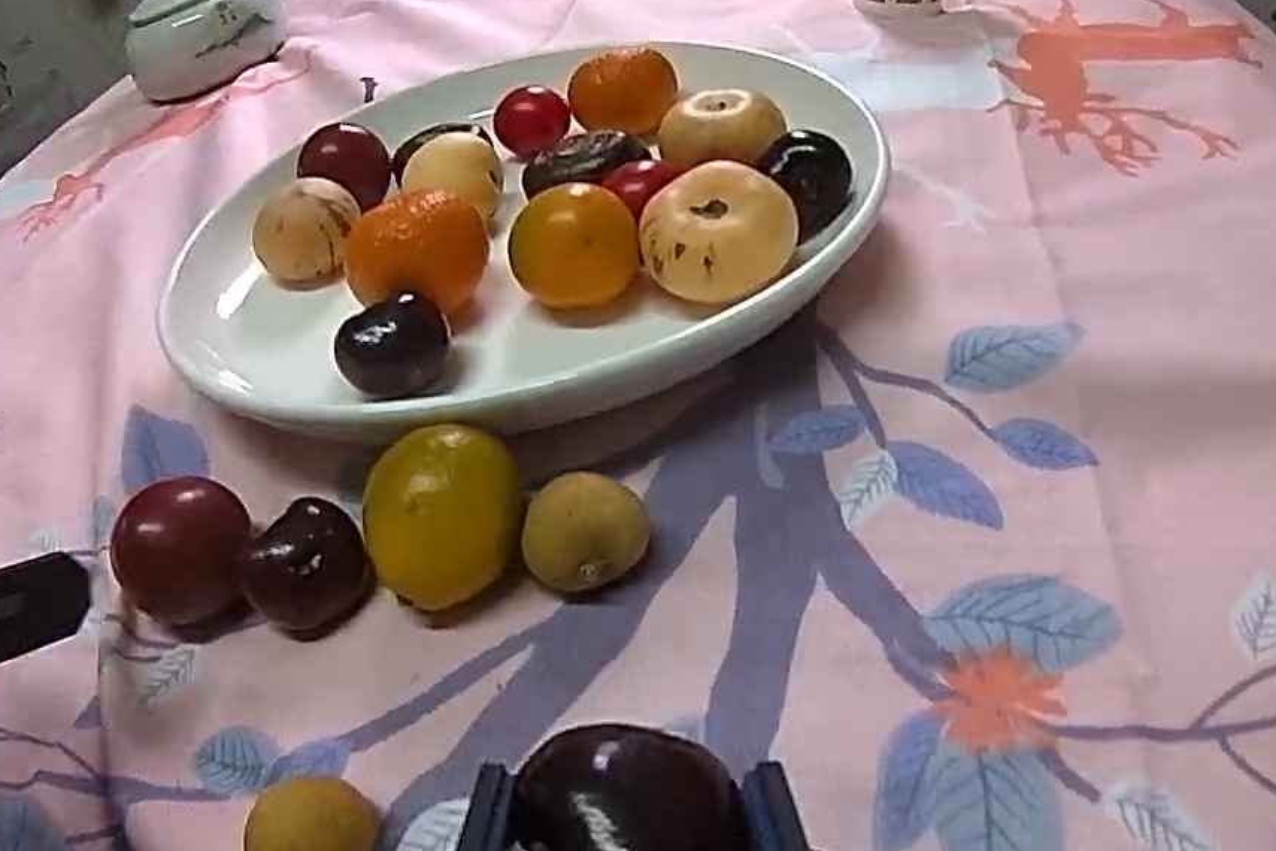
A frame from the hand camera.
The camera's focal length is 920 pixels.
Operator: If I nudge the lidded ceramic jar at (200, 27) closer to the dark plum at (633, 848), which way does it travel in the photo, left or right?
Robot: Right.
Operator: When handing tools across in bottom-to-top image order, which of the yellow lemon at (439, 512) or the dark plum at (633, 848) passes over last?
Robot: The yellow lemon.
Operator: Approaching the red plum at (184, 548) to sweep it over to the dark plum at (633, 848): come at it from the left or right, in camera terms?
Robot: Left.
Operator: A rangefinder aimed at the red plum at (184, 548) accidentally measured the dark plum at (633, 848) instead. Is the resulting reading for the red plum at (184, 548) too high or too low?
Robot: Too low.
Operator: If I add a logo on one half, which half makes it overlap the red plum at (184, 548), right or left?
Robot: Left.
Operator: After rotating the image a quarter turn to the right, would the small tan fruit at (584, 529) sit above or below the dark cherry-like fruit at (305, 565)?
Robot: Below.
